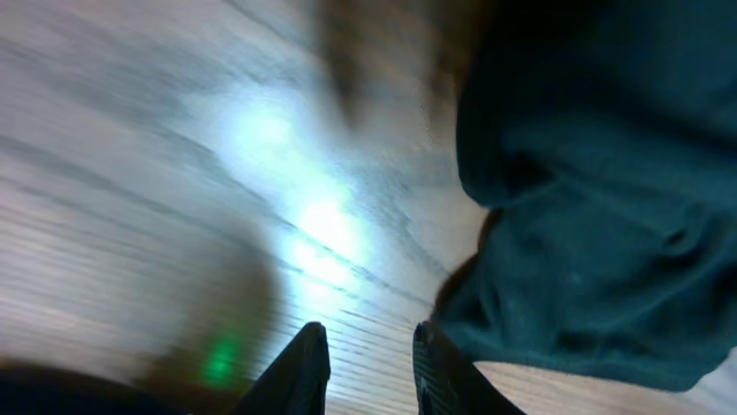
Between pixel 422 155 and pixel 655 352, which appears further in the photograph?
pixel 655 352

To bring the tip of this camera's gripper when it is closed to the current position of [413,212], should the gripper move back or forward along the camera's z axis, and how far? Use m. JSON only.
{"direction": "forward", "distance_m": 0.058}

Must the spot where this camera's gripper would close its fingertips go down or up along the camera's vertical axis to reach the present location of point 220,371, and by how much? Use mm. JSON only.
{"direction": "down", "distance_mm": 52}

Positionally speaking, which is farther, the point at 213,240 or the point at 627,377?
the point at 627,377

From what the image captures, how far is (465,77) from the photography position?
127 mm

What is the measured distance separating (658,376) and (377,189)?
7.44 inches

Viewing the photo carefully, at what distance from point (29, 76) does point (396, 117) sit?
0.396 feet

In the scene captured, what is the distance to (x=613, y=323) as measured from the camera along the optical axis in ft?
0.591

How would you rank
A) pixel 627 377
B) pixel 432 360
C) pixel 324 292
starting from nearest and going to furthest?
pixel 432 360, pixel 324 292, pixel 627 377

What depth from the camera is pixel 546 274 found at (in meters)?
0.168

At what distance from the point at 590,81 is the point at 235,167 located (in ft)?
0.425

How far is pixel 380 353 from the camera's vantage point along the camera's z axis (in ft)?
0.636

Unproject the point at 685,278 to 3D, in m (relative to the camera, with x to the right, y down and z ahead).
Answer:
(0.142, 0.032, 0.167)

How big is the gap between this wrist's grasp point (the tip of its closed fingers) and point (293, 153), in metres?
0.074

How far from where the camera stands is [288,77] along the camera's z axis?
12.4cm

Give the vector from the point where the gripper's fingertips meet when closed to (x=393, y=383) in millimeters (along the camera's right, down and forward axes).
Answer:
(13, 63, 112)

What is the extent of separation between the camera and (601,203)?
150 millimetres

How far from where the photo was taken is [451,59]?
124 mm

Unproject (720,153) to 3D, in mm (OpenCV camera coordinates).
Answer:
(131, -20, 139)

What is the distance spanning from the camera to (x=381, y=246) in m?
0.160

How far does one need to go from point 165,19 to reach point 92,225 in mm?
88

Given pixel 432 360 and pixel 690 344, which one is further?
pixel 690 344

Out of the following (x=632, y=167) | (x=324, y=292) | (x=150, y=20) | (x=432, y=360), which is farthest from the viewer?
(x=324, y=292)

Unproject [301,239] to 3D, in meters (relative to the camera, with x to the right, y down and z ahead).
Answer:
(-0.030, 0.013, 0.156)

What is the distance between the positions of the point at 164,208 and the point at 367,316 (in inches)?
3.98

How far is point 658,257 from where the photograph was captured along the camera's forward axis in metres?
0.166
